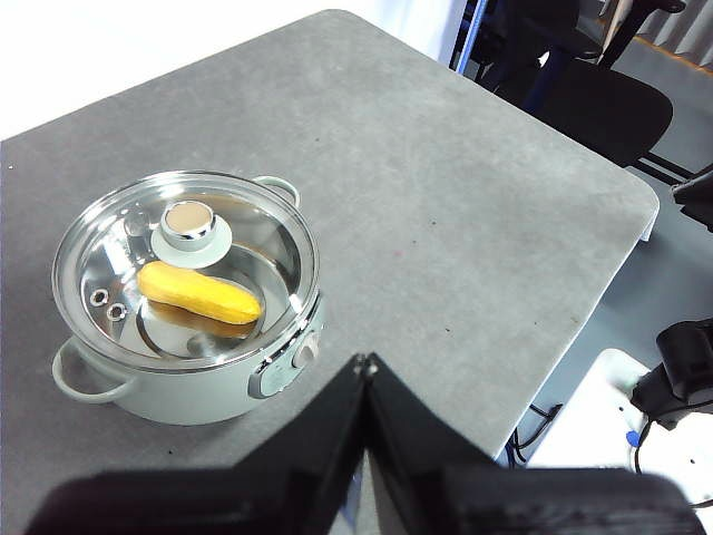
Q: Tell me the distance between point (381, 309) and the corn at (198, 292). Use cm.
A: Somewhere around 24.1 centimeters.
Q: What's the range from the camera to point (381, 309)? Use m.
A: Around 0.652 meters.
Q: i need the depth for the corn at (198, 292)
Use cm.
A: Roughly 50.0 centimeters.
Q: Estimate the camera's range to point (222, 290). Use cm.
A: Maybe 51.1 centimeters.
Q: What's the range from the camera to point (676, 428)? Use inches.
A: 23.2 inches from the camera.
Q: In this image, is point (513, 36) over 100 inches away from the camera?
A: No
